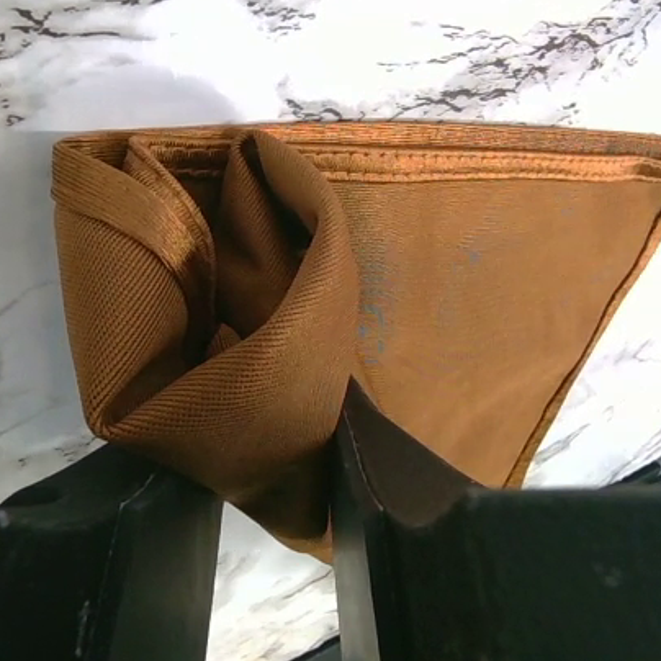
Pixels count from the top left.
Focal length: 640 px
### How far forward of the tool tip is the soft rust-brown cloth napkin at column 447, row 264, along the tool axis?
3.5 centimetres

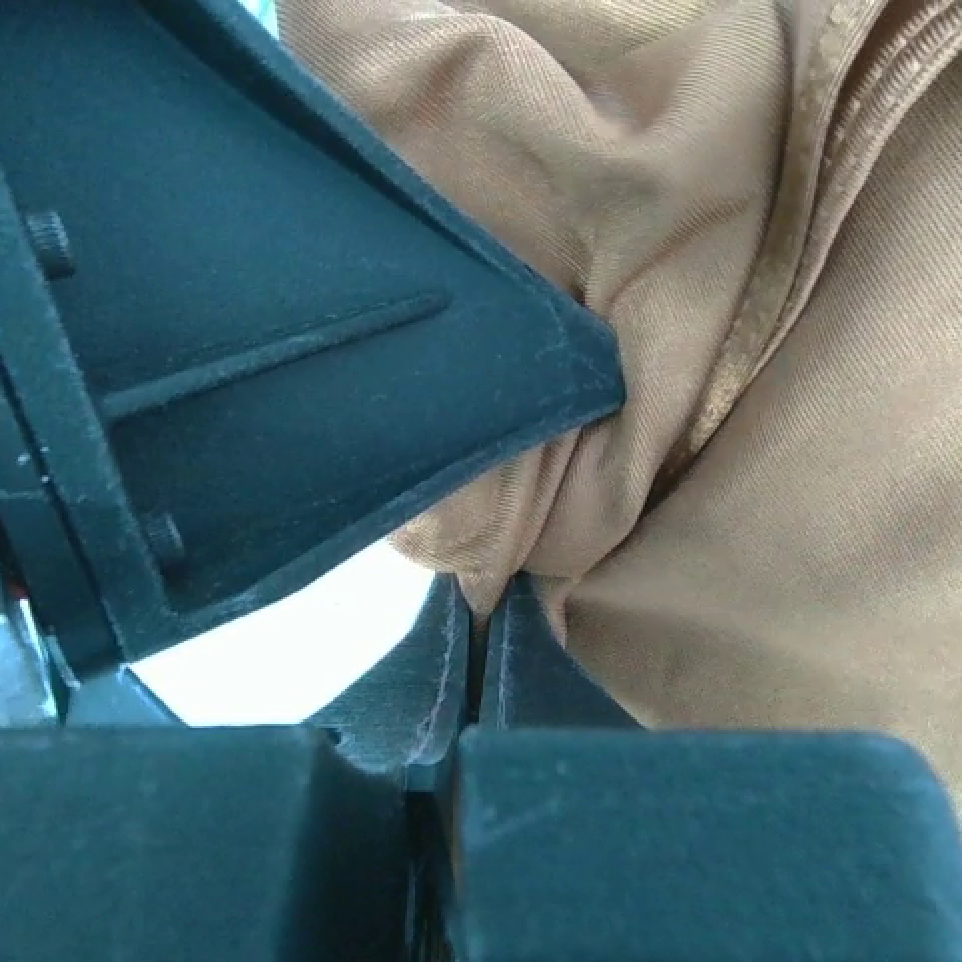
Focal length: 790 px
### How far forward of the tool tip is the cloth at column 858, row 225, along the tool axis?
1.3 centimetres

